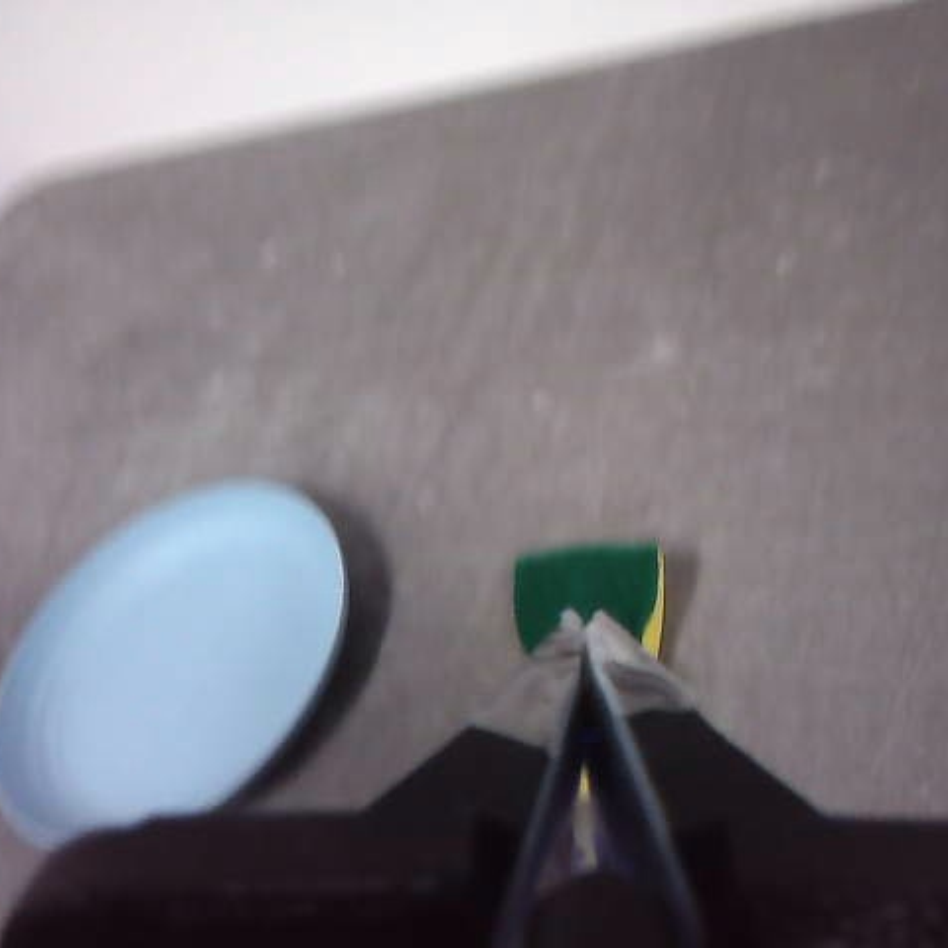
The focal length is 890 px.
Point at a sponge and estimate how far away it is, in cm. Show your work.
Position in the image: (587, 589)
Edges: (514, 598), (664, 598)
Apparent size = 664 - 514 = 150 px
Physical size ≈ 6.6 cm
Distance from the camera = focal length × physical size / apparent size = 890 × 6.6 / 150 = 39.2 cm
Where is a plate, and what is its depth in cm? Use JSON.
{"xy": [164, 658], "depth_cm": 47.8}
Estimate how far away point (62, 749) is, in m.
0.459
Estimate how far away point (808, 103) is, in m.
0.593
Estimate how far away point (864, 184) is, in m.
0.528
